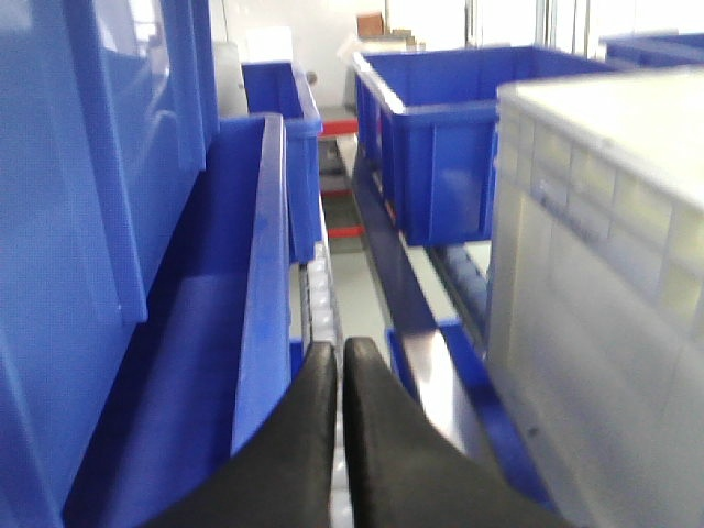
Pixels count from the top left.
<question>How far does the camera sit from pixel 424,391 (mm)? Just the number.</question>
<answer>379</answer>
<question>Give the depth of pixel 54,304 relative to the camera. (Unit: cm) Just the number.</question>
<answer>19.0</answer>
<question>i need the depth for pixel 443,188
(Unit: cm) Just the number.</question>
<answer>60.2</answer>
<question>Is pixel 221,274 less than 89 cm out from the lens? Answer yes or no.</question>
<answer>yes</answer>
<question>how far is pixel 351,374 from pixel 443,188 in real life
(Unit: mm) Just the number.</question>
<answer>520</answer>
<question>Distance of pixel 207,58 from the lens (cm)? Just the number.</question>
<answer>49.3</answer>
